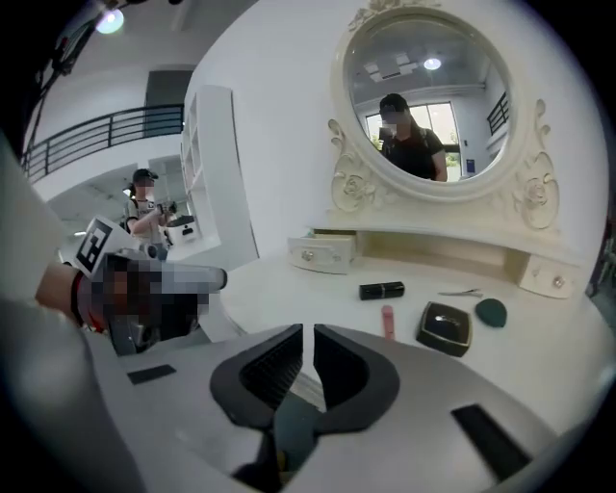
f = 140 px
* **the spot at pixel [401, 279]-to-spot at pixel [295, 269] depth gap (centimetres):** 12.1
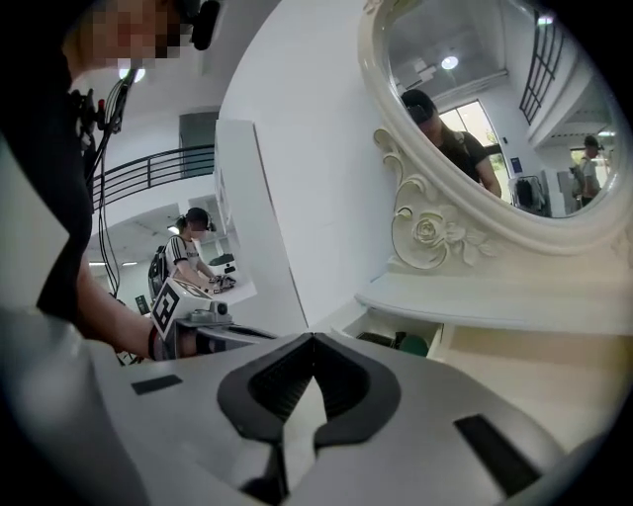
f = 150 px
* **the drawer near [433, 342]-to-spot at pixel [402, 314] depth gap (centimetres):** 5.4
